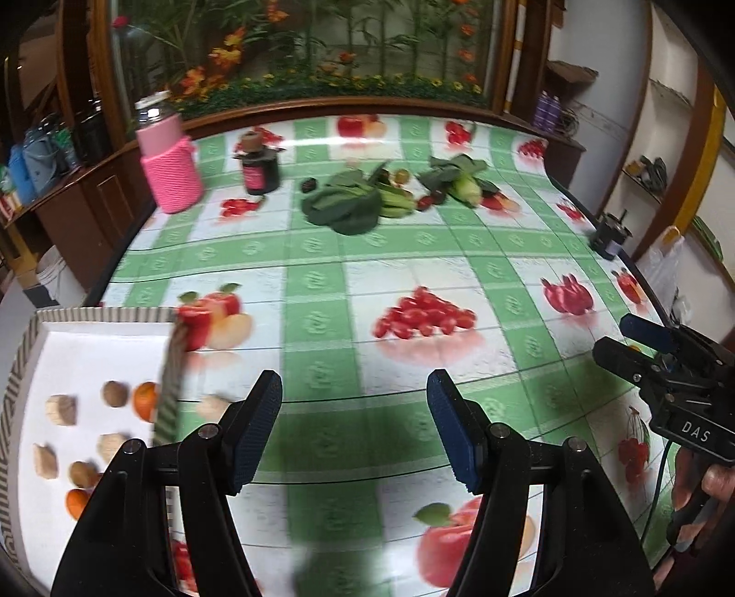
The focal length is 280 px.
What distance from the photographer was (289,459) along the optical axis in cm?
16.3

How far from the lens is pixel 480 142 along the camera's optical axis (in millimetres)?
467

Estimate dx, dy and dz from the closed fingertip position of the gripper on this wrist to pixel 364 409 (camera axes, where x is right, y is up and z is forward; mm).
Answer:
(8, -42, 58)

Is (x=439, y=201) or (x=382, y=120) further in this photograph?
(x=382, y=120)

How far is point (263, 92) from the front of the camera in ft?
2.94

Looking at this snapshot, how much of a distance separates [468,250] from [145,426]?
36.1 cm

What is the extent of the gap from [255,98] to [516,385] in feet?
4.13

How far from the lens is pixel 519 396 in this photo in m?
0.19

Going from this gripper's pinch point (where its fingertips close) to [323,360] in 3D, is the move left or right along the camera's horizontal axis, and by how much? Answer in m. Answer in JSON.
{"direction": "left", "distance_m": 0.023}

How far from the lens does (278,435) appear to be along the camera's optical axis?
17.4 centimetres

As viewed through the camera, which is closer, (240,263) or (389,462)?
(389,462)

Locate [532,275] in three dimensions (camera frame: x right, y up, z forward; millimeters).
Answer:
(208, 29, 283)

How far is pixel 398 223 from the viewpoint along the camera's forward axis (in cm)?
32.8

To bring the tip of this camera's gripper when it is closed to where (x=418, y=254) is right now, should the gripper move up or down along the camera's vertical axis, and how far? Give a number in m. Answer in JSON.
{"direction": "up", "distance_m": 0.084}

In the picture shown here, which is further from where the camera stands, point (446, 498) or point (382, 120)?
point (382, 120)

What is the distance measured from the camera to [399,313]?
244 millimetres

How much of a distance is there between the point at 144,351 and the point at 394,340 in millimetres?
222

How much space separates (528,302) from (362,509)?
24.7 centimetres

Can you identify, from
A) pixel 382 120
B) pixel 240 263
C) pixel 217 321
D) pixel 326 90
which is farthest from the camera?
pixel 326 90

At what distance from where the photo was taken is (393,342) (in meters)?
0.23

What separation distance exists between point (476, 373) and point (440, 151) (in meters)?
0.44

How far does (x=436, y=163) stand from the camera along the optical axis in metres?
0.39

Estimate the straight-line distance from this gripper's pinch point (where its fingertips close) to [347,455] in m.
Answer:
0.08

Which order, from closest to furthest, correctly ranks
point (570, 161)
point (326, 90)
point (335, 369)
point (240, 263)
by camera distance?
point (335, 369) < point (240, 263) < point (326, 90) < point (570, 161)

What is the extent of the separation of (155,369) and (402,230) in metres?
0.29

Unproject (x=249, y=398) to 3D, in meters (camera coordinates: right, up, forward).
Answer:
(-0.037, -0.035, 0.091)

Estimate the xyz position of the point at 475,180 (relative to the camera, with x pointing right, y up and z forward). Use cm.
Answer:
(18.5, 18.4, 37.6)
